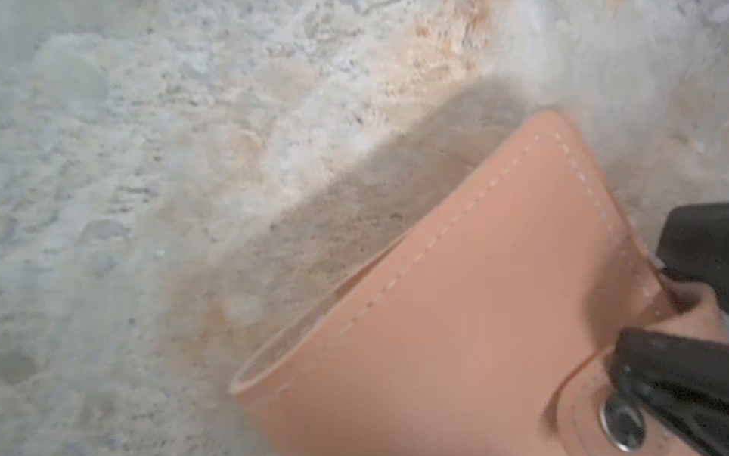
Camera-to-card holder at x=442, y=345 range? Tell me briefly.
8.4 centimeters, roughly.
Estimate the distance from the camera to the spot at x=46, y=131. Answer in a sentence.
Its depth is about 8.1 centimeters.
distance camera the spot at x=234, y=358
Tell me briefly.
8.7 centimeters from the camera.
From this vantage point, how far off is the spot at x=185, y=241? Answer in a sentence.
It's roughly 8.5 centimeters from the lens.
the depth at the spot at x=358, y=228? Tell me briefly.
Around 9.0 centimeters.
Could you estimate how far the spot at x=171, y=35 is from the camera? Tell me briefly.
Around 8.4 centimeters.
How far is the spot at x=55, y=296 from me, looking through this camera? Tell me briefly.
Estimated at 8.2 centimeters.
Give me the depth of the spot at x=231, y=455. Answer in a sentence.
It's 8.7 centimeters away.
